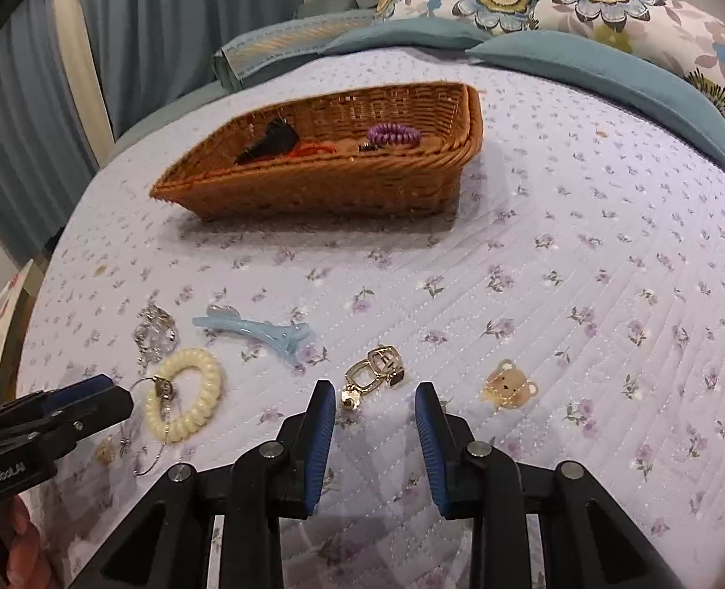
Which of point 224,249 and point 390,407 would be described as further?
point 224,249

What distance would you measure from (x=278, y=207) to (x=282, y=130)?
8.9 cm

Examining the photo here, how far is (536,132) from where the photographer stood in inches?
12.68

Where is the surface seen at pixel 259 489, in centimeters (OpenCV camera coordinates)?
(-2.5, 4.5, 6.0)

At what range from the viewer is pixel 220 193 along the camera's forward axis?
211 millimetres

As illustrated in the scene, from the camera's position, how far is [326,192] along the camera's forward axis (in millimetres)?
198

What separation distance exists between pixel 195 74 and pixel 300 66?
130.6 centimetres

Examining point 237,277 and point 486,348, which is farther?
point 237,277

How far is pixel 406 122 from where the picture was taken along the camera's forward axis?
28.6 cm

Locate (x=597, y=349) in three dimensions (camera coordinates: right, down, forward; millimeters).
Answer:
(113, 25, 118)

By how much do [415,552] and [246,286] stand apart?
179 mm

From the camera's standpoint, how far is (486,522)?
49mm

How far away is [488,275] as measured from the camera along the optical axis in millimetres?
163

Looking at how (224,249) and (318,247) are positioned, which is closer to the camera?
(318,247)

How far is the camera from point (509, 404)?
0.113m

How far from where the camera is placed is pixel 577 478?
0.182ft

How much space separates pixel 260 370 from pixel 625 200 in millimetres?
312
